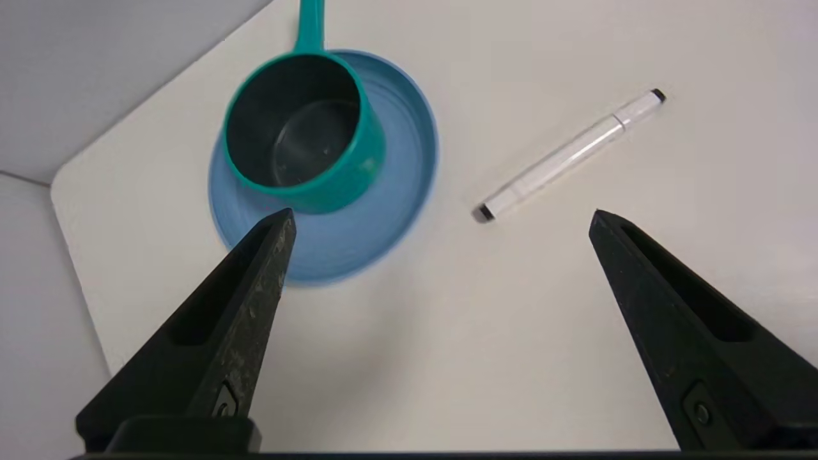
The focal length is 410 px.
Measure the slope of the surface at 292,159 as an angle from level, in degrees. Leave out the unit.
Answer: 12
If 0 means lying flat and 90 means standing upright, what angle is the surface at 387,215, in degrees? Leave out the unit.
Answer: 5
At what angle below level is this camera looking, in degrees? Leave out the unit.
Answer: 70
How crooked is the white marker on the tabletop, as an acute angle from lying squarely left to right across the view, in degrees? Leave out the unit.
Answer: 31
